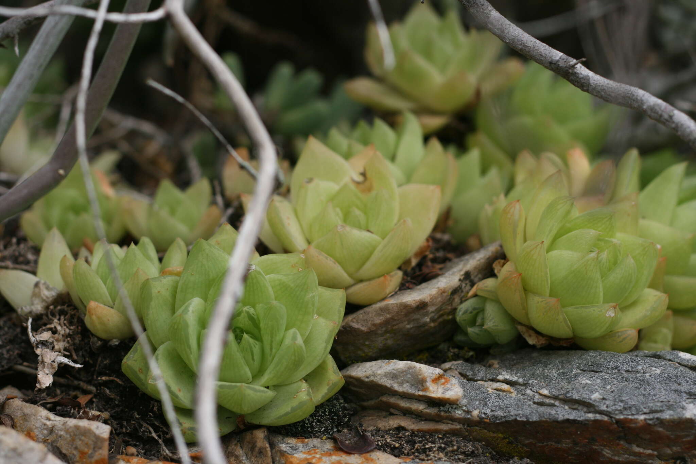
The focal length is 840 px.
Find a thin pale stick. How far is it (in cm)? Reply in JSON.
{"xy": [206, 123], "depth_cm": 36.1}
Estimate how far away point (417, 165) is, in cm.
39.5
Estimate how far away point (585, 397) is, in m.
0.294
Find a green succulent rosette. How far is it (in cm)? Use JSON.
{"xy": [255, 338], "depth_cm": 29.7}
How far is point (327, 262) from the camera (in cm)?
31.7
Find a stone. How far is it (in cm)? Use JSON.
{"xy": [414, 313], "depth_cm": 32.3}
